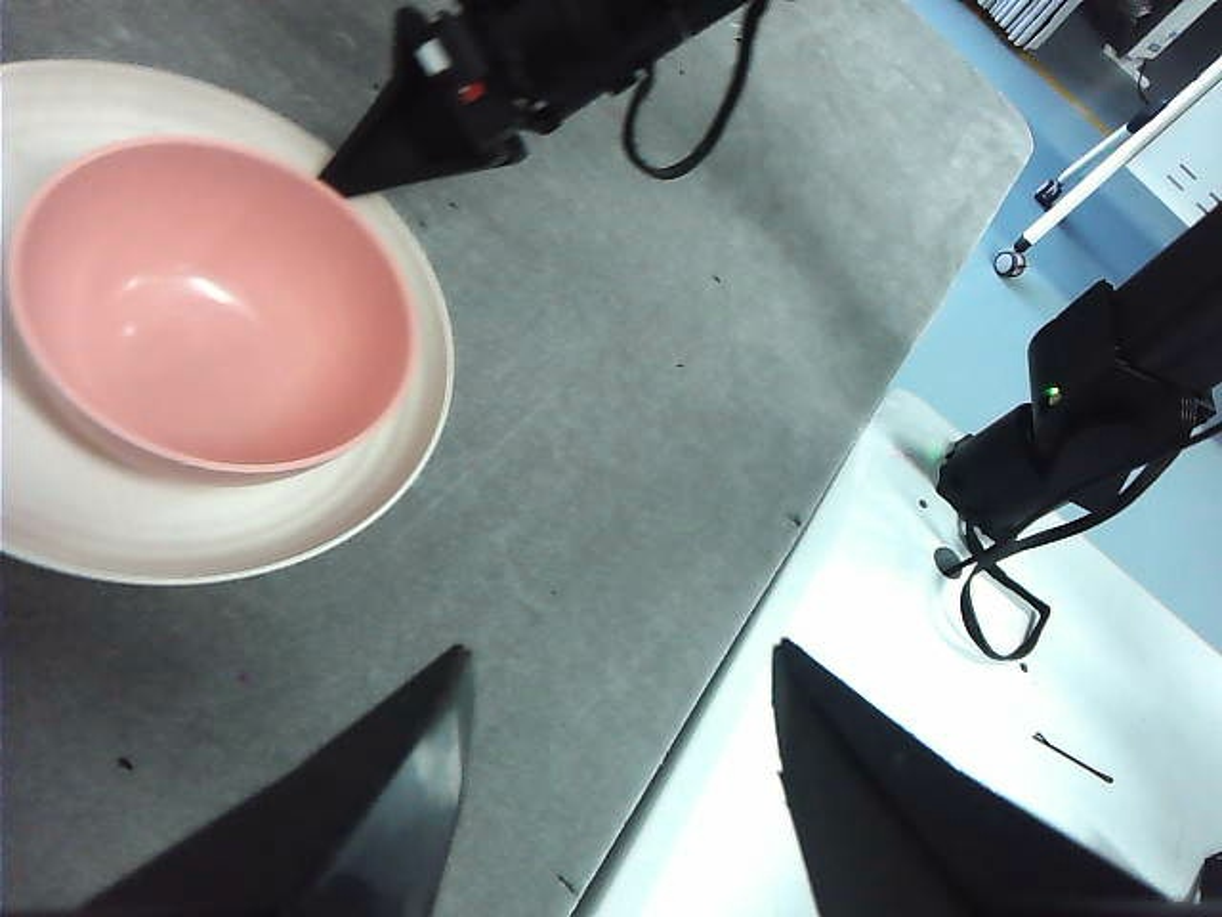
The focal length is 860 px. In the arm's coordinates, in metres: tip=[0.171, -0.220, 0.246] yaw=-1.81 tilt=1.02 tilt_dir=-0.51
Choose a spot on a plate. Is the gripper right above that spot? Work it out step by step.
Plate: pixel (231, 545)
Where the gripper would land: (368, 903)
Error right in the image: about -0.069 m
Error up in the image: about 0.102 m
Image right, in the arm's axes = (cos(yaw), sin(yaw)) = (cos(-1.81), sin(-1.81)) = (-0.237, -0.972)
Image up, in the arm's axes = (-sin(yaw), cos(yaw)) = (0.972, -0.237)
Move = error right * image right + error up * image up = -0.069 * (-0.237, -0.972) + 0.102 * (0.972, -0.237) = (0.115, 0.043) m
Goal = tip + move = (0.171, -0.220) + (0.115, 0.043) = (0.286, -0.177) m
Length of the move = sqrt(0.115^2 + 0.043^2) = 0.123 m
Lined up (within 0.02 m)? 0.123 >= 0.02, so no
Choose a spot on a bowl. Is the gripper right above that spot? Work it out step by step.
Bowl: pixel (201, 308)
Where the gripper would land: (368, 903)
Error right in the image: about -0.103 m
Error up in the image: about 0.198 m
Image right, in the arm's axes = (cos(yaw), sin(yaw)) = (cos(-1.81), sin(-1.81)) = (-0.237, -0.972)
Image up, in the arm's axes = (-sin(yaw), cos(yaw)) = (0.972, -0.237)
Move = error right * image right + error up * image up = -0.103 * (-0.237, -0.972) + 0.198 * (0.972, -0.237) = (0.217, 0.053) m
Goal = tip + move = (0.171, -0.220) + (0.217, 0.053) = (0.388, -0.167) m
Length of the move = sqrt(0.217^2 + 0.053^2) = 0.223 m
Lined up (within 0.02 m)? 0.223 >= 0.02, so no
